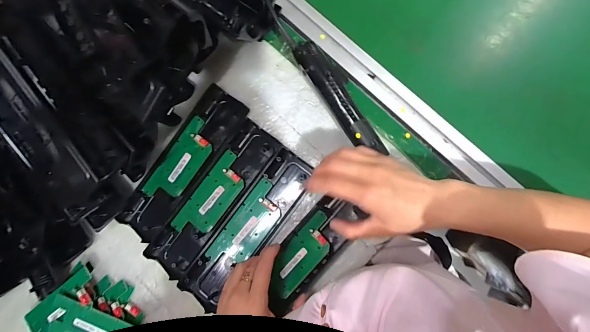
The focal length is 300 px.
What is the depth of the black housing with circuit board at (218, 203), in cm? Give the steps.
Edge pixels: (269, 134), (163, 267)
True size ≈ 24.7 cm
Apparent size = √((269 − 163)² + (267 − 134)²) = 170 px
Depth = focal length × true size ÷ apparent size = 300 × 24.7 ÷ 170 = 43.6 cm
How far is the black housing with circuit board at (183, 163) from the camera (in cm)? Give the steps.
Edge pixels: (231, 96), (134, 231)
True size ≈ 24.8 cm
Apparent size = √((231 − 134)² + (231 − 96)²) = 166 px
Depth = focal length × true size ÷ apparent size = 300 × 24.8 ÷ 166 = 44.8 cm
